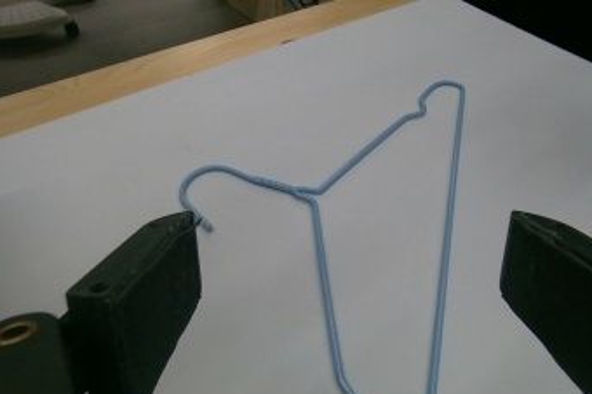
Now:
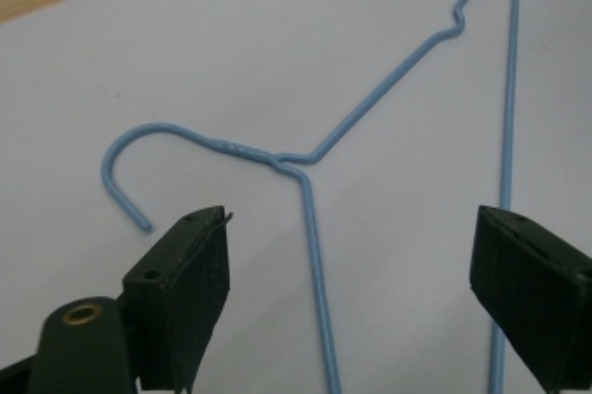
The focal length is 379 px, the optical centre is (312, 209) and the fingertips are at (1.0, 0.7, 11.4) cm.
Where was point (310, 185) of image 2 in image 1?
[318, 208]
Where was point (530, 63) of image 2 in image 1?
[471, 136]
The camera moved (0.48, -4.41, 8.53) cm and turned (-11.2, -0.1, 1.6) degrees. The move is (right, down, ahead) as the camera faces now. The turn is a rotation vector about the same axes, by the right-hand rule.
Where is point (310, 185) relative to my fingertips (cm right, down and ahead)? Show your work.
Same point in image 1: (318, 208)
Lens distortion: small
With the camera's turn undone = (318, 208) rotated by (11.2, 0.1, -1.6) degrees = (318, 133)
Shift in y = 133 - 185 = -52 px
Pixels from centre = 133 - 209 = -76 px
Depth = (focal length · move down - pixels from centre · move ahead) / shift = (379 · (-4.41) - (-76) · 8.53) / (-52) = (-1671.39 - (-648.28)) / (-52) = -1023.11 / (-52) = 19.7 cm
Right of the camera = (x - centre x) · depth / focal length = (310 - 312) · 19.7 / 379 = -0.1 cm
Down from the camera = (y - centre y) · depth / focal length = (185 - 209) · 19.7 / 379 = -1.2 cm
Offset = (right, down, depth) - fingertips = (-0.1, -1.2, 19.7) - (1.0, 0.7, 11.4) = (-1.1, -1.9, 8.3) cm
Between the fingers? no
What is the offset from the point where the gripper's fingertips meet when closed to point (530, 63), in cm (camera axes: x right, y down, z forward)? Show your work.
Same point in image 1: (471, 136)
Lens distortion: small
With the camera's turn undone = (471, 136) rotated by (11.2, 0.1, -1.6) degrees = (478, 50)
Shift in x = 478 - 530 = -52 px
Pixels from centre = 478 - 312 = 166 px
Depth = (focal length · move right - pixels from centre · move ahead) / shift = (379 · 0.48 - 166 · 8.53) / (-52) = (181.92 - 1415.98) / (-52) = -1234.06 / (-52) = 23.7 cm
Right of the camera = (x - centre x) · depth / focal length = (530 - 312) · 23.7 / 379 = 13.6 cm
Down from the camera = (y - centre y) · depth / focal length = (63 - 209) · 23.7 / 379 = -9.1 cm
Offset = (right, down, depth) - fingertips = (13.6, -9.1, 23.7) - (1.0, 0.7, 11.4) = (12.6, -9.8, 12.3) cm
Between the fingers? no
